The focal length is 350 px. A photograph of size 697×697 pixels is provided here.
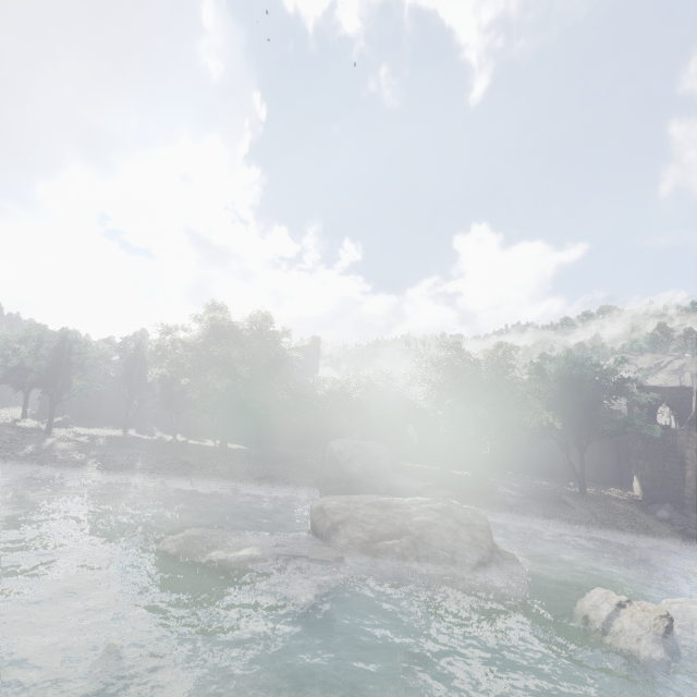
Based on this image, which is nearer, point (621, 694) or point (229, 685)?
point (229, 685)

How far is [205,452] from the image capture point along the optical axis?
2706cm

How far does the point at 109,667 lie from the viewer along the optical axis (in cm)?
772

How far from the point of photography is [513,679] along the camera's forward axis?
950 centimetres

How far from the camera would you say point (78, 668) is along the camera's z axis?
8070mm

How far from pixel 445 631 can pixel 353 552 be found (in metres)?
3.79

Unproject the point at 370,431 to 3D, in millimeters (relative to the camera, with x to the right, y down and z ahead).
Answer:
(1984, 7403, 30969)

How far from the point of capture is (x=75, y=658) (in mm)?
8359

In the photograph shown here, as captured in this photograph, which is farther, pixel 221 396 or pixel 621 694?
pixel 221 396

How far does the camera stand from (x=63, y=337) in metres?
26.7

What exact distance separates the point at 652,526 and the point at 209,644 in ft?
94.0

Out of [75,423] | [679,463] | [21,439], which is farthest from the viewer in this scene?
[75,423]

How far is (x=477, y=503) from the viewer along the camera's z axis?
24.7 metres

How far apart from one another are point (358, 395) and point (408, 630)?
1792cm

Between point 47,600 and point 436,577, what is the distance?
12.4 metres

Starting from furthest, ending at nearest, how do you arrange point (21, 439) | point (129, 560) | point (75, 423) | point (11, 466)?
point (75, 423) > point (21, 439) > point (11, 466) > point (129, 560)

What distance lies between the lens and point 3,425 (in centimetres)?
2738

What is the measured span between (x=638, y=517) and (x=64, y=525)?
34607 mm

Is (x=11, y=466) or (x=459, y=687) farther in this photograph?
(x=11, y=466)

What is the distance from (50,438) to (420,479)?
27134 millimetres

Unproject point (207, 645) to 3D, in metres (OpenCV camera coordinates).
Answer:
(-3.80, 8.00, 9.39)

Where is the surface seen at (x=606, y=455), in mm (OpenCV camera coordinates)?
(29170, 12149, 39469)

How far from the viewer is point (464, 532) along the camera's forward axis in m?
14.3
